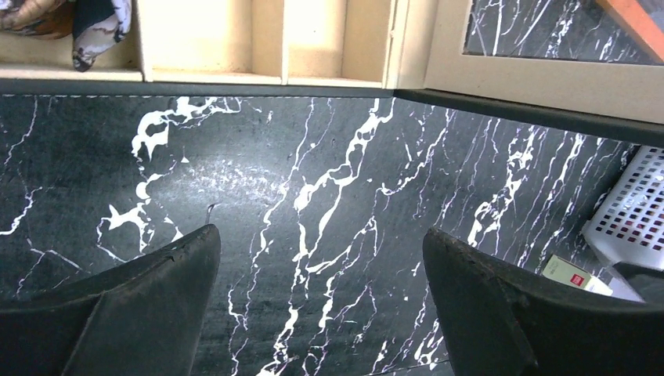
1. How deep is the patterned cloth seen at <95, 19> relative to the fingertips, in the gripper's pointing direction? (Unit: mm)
34 mm
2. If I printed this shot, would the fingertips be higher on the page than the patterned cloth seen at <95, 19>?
No
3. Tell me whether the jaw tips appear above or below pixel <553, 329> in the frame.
Above
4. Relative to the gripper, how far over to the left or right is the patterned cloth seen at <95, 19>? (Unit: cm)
Left: 8 cm
